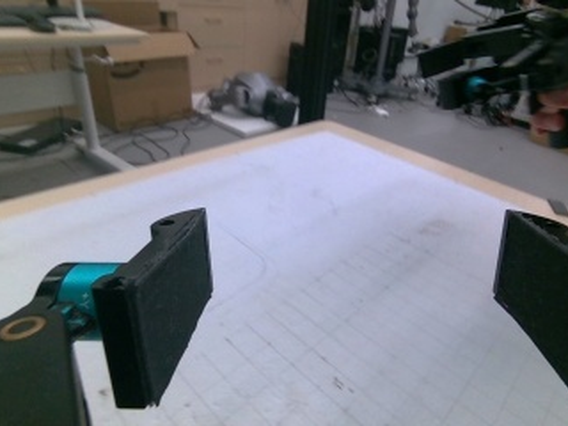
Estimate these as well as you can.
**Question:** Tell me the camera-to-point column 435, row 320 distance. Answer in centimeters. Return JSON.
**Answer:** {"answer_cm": 30.7}

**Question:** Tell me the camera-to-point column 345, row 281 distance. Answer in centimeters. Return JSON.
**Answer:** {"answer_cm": 34.3}

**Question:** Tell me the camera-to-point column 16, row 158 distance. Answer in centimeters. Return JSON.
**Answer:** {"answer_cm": 198.9}

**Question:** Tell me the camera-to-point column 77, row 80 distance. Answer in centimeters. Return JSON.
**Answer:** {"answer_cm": 177.9}

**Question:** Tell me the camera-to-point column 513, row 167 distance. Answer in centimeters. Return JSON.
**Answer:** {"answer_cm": 235.3}

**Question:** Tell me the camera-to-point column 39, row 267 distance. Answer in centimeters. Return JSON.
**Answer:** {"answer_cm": 34.1}

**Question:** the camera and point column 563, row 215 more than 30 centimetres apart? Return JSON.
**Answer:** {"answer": true}

